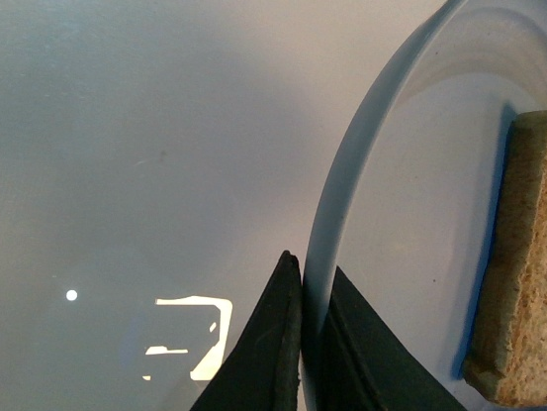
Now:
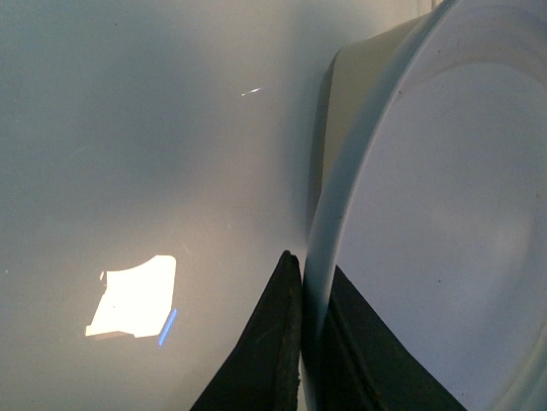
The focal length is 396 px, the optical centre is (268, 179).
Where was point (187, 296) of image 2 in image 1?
hidden
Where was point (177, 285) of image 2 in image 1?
hidden
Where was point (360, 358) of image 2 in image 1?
on the gripper
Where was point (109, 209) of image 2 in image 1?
hidden
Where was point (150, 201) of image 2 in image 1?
hidden
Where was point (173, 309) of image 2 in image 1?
hidden
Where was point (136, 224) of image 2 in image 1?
hidden
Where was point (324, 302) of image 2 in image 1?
on the gripper
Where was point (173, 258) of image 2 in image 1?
hidden
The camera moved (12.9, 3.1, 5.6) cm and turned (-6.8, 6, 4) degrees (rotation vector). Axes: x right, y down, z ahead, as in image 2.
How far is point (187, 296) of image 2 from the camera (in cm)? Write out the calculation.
In image 1: hidden, so can't triangulate
Depth ~ 35.7 cm
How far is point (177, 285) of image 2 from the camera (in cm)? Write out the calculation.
In image 1: hidden, so can't triangulate
Depth ~ 35.2 cm
